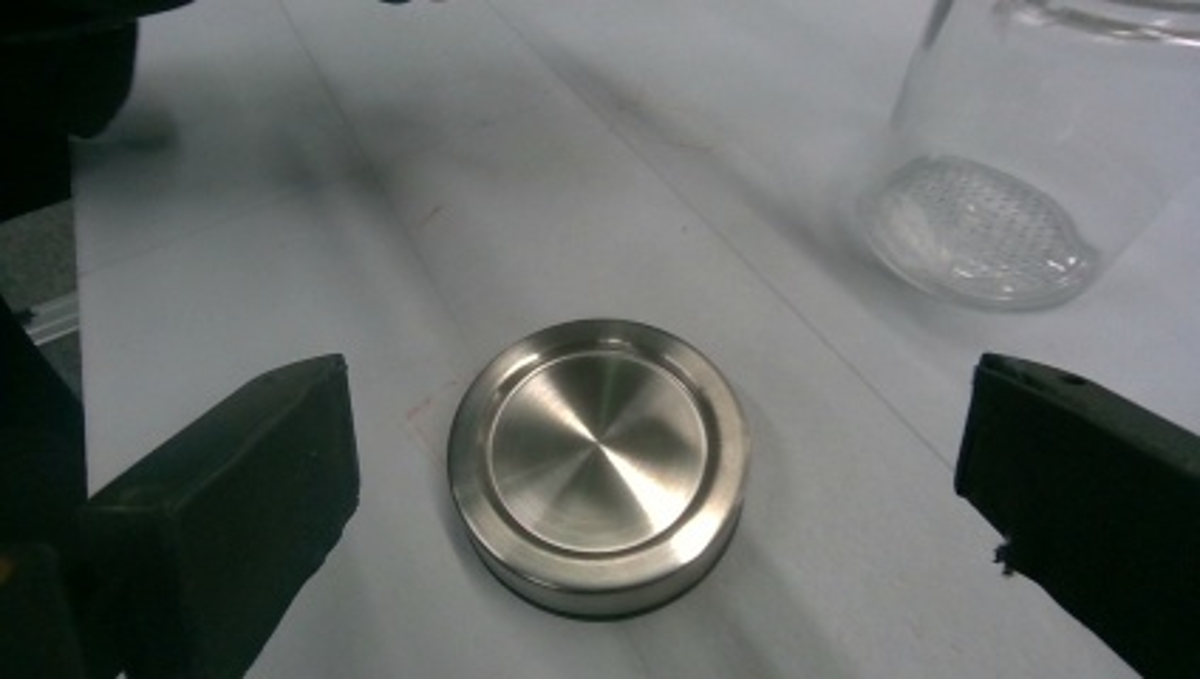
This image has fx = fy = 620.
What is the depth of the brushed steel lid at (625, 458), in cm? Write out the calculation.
Physical span ≈ 6.8 cm
Edge pixels: (463, 513), (742, 420)
Span in pixels = √((742 − 463)² + (513 − 420)²) = 294 px
Distance from the camera = focal length × physical span / span in pixels = 620 × 6.8 / 294 = 14.3 cm
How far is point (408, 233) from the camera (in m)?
0.217
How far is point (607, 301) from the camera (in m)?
0.195
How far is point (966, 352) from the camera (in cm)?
17.8
